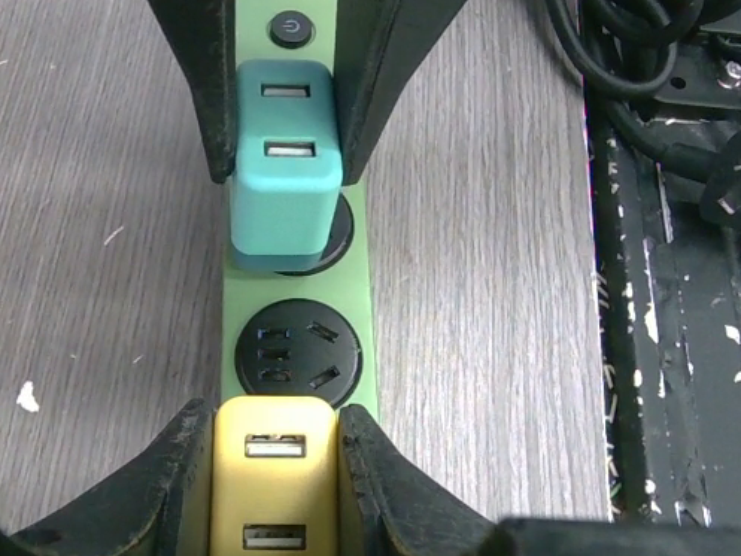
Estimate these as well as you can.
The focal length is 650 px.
1. Would the lens need a longer focus distance for the teal USB plug located at (285, 188) than for the power button located at (289, 24)?
[A] yes [B] no
B
2. With only the camera's flash as light, would the power button located at (289, 24) receive less flash light than the teal USB plug located at (285, 188)?
[A] no [B] yes
B
